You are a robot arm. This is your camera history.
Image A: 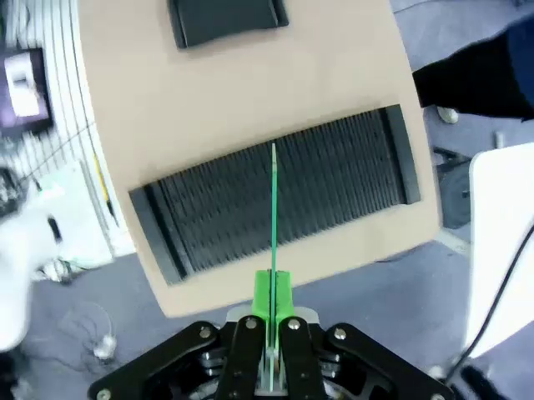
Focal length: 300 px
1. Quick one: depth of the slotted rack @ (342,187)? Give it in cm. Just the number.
50.3
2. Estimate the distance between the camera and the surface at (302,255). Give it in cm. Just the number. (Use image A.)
54.4
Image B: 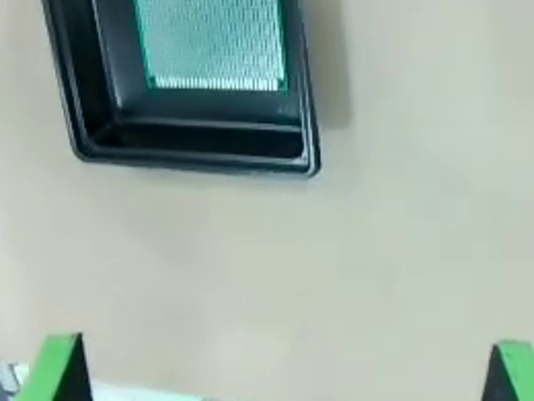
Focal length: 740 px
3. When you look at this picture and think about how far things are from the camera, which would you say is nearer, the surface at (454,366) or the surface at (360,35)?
surface at (360,35)
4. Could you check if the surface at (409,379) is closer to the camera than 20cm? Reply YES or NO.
NO
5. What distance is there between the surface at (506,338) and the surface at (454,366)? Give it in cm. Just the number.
3.8
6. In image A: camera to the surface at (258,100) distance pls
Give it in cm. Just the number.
48.4
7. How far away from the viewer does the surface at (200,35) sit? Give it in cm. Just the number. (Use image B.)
36.1
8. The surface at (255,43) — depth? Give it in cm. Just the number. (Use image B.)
35.3
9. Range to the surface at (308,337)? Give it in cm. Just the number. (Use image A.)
9.7
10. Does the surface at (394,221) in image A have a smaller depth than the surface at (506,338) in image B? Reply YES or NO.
NO
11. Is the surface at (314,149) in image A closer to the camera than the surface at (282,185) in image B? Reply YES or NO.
NO
